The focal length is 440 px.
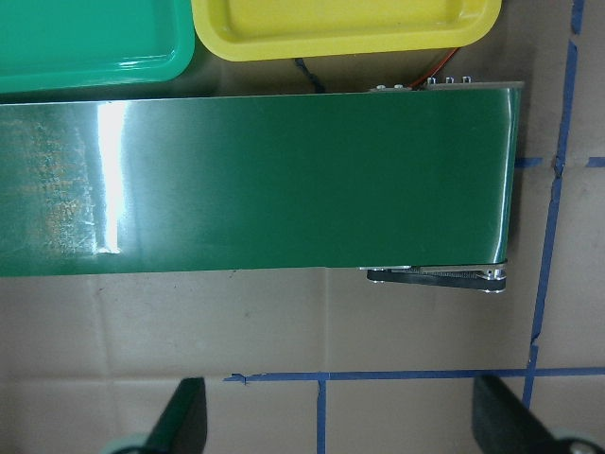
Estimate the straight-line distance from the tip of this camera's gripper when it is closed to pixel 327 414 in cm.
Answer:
39.0

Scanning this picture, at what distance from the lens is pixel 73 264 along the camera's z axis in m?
0.385

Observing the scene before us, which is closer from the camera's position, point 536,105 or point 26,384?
point 536,105

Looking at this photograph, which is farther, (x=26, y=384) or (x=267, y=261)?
(x=26, y=384)

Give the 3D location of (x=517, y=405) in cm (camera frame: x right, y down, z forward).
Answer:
(5.9, 5.1, 12.2)

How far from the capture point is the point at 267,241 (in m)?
0.381

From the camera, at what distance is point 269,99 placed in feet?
1.147

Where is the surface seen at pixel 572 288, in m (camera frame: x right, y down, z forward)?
(0.286, 0.069, 0.472)

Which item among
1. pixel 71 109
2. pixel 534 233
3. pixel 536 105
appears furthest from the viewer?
pixel 534 233

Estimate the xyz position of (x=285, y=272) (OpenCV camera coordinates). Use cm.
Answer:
(-2.5, 5.2, 46.6)

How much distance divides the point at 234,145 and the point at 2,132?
19.1cm

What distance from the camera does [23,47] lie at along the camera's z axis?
1.319ft

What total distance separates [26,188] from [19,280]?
15.2cm

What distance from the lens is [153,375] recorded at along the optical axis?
1.638 ft

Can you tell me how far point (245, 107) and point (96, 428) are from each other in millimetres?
428

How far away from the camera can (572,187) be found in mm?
443

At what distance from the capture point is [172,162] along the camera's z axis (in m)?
0.363

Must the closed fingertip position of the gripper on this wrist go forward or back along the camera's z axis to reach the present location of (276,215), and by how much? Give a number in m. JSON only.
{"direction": "forward", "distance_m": 0.215}

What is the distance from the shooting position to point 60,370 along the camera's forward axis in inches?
19.56

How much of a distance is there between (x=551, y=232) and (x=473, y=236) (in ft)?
0.437

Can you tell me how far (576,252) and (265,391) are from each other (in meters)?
0.374

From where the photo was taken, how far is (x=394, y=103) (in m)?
0.351

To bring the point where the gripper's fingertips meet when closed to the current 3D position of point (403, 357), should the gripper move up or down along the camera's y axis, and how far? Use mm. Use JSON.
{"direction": "down", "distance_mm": 91}

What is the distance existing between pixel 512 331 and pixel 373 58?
330 mm

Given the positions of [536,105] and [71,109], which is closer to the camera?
[71,109]

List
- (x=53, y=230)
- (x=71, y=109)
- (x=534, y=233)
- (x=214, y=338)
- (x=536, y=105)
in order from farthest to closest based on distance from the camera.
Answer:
(x=214, y=338), (x=534, y=233), (x=536, y=105), (x=53, y=230), (x=71, y=109)

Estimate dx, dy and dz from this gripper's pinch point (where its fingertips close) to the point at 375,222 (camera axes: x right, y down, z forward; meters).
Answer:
(0.047, -0.061, 0.217)
